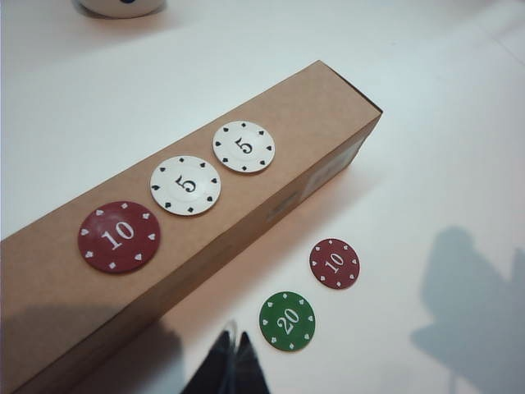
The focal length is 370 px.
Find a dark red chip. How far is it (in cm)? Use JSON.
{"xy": [119, 237], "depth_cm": 18.8}
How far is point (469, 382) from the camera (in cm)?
25.9
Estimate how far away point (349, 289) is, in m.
0.273
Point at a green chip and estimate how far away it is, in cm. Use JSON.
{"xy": [287, 318], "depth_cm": 25.3}
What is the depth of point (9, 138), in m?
0.275
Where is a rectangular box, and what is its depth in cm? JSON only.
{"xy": [70, 313], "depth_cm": 17.0}
